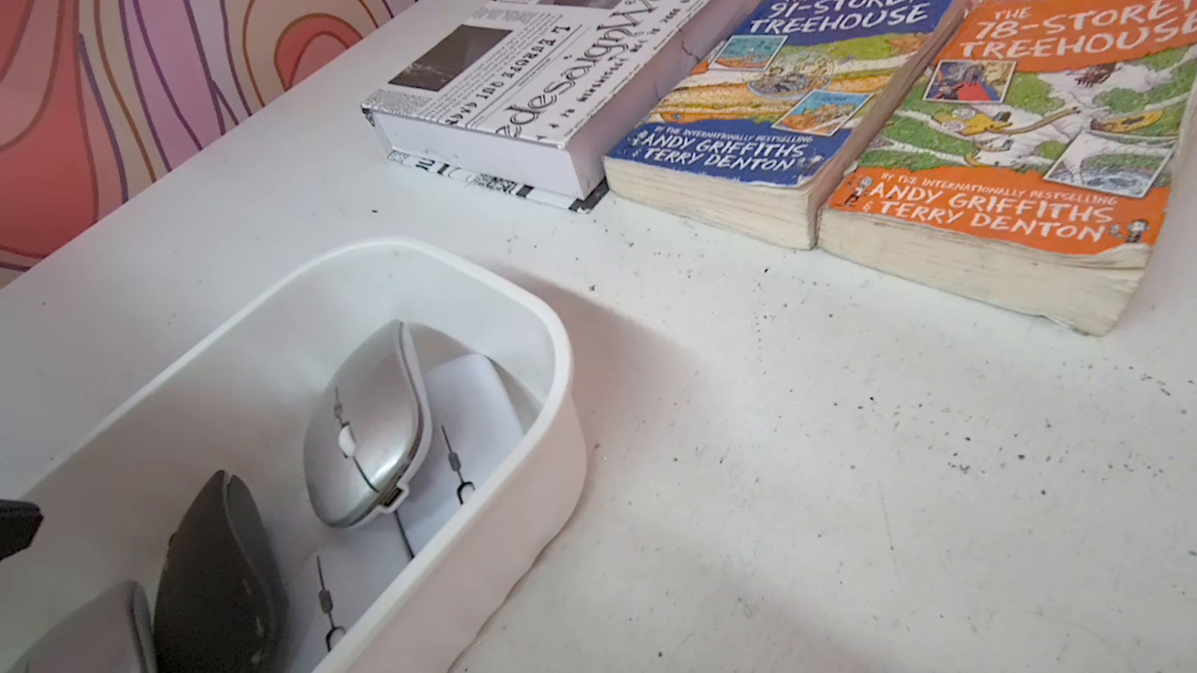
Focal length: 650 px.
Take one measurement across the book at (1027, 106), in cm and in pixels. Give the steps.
Real size: about 13.5 cm
Edges: (927, 68), (1179, 166)
Size in the image = sqrt((1179 - 927)^2 + (166 - 68)^2) = 270 px
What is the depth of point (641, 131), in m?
0.379
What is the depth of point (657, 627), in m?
0.233
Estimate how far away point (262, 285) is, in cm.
40.6
